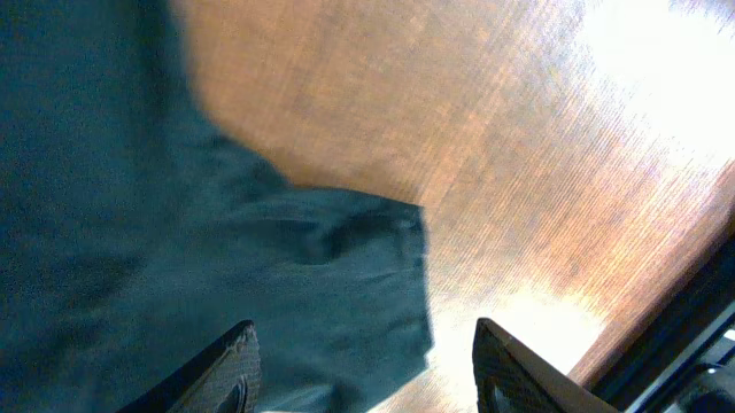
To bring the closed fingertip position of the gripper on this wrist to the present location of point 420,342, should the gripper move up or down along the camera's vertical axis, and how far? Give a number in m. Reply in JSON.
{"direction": "down", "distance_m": 0.032}

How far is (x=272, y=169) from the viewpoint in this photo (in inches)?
5.30

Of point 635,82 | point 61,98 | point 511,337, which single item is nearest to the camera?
point 511,337

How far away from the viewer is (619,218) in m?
0.167

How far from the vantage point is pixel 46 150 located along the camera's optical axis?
12.1 cm

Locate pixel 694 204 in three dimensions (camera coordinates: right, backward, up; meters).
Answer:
(0.150, -0.170, 0.001)

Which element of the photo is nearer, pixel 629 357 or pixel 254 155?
pixel 254 155

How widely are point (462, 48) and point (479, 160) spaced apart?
4.2 centimetres

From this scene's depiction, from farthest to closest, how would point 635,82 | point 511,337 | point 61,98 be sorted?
1. point 635,82
2. point 61,98
3. point 511,337

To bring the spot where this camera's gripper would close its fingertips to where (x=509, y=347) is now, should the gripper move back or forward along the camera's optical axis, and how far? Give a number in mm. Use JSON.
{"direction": "back", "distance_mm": 20}

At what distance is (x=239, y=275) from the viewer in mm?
151

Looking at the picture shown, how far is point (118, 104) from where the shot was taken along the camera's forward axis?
0.119 m

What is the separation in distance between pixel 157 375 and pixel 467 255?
150 millimetres

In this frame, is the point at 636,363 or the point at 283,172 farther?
the point at 636,363

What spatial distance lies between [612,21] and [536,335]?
5.72 inches

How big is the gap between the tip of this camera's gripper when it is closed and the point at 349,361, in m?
0.095

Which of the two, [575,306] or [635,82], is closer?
[635,82]

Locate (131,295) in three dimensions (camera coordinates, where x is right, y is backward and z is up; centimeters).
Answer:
(-9.5, -14.8, -3.5)

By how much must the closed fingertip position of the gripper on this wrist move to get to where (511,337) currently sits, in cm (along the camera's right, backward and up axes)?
(3.2, 1.5, 0.6)

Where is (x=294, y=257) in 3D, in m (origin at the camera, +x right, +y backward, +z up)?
(-0.030, -0.151, -0.020)

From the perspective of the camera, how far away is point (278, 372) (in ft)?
0.580

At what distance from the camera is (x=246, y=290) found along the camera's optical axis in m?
0.155

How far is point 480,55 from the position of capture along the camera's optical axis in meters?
0.128

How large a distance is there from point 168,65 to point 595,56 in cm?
14.6

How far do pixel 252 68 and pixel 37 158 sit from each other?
0.078 m

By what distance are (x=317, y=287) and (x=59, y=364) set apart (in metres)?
0.115

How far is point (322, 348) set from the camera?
0.174m
